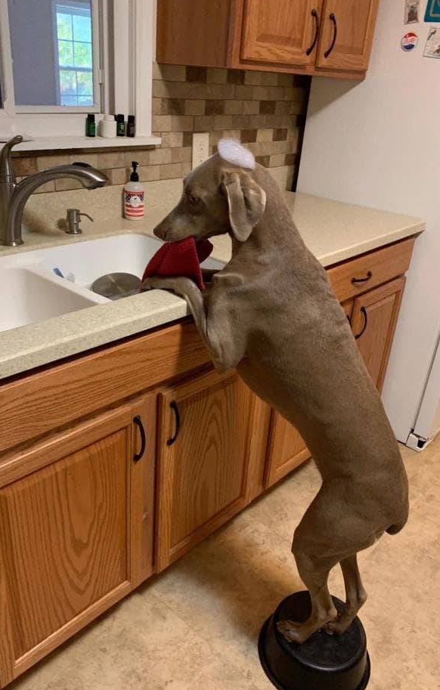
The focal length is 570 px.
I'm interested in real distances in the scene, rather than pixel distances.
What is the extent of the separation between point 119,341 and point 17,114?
869 millimetres

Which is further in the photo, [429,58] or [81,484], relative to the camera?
[429,58]

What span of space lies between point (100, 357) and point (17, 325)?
0.45 m

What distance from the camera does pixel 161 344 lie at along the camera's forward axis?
3.99 ft

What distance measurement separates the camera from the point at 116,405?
1.20 m

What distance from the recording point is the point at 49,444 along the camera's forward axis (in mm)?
1087

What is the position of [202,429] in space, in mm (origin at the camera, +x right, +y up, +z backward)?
(-44, -217, -1467)

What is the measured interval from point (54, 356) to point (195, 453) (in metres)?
0.58

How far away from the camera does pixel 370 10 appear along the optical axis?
1.97 meters

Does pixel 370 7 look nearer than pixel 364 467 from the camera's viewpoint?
No

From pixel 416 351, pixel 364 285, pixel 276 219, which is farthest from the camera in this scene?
pixel 416 351

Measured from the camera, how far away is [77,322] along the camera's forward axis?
3.53 ft

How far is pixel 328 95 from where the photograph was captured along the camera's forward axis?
2.22 metres

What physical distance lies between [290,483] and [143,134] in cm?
132

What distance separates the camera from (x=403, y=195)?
2.13 meters

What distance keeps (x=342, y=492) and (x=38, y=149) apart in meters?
1.18

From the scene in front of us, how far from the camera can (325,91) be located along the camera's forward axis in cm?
222

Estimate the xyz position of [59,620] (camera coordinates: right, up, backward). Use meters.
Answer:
(-0.37, -0.63, -1.30)

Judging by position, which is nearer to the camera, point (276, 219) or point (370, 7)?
point (276, 219)

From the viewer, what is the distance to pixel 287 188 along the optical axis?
2.47 m

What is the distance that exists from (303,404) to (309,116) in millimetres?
1558

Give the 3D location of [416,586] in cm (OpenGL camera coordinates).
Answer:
(60, -74, -175)

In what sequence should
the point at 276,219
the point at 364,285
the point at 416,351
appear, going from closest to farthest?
the point at 276,219 → the point at 364,285 → the point at 416,351
